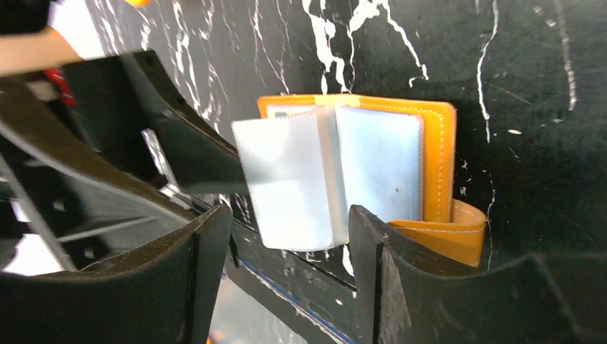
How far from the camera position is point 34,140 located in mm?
130

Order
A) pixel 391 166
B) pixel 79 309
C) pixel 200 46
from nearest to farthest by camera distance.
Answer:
pixel 79 309
pixel 391 166
pixel 200 46

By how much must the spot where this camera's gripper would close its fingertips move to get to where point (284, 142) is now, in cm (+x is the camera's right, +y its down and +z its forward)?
(-0.3, -3.6, 2.5)

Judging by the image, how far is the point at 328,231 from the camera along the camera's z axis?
197mm

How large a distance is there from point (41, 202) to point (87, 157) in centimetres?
2.9

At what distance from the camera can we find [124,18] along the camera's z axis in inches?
16.73

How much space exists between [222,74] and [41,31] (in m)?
0.131

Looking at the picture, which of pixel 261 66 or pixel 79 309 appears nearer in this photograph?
pixel 79 309

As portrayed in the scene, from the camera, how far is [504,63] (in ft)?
0.388

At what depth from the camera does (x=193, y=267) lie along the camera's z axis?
96 millimetres

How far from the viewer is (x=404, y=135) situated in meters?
0.131

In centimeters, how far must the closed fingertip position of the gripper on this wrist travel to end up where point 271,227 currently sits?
6.0

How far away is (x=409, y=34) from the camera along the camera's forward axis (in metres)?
0.141

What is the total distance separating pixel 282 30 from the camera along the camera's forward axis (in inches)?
7.95

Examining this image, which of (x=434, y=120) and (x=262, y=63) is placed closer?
(x=434, y=120)

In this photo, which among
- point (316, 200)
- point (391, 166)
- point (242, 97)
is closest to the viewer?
point (391, 166)

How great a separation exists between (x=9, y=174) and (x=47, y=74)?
6.0 cm

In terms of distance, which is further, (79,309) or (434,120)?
(434,120)

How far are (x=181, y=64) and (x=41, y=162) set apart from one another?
22.7 cm

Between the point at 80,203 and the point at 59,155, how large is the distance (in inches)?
1.25

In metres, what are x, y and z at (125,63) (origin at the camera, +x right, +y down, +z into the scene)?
(-0.111, -0.070, 0.192)

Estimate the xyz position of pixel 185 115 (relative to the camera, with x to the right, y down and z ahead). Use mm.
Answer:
(-76, -38, 198)

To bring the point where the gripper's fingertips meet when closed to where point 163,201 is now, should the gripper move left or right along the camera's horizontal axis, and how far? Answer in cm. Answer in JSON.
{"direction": "left", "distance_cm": 5.9}

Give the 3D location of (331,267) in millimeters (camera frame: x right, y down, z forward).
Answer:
(22, 77, 259)

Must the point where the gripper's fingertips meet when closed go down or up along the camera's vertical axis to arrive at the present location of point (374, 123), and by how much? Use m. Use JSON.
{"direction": "up", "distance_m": 0.042}

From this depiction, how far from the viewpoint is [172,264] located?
0.081m
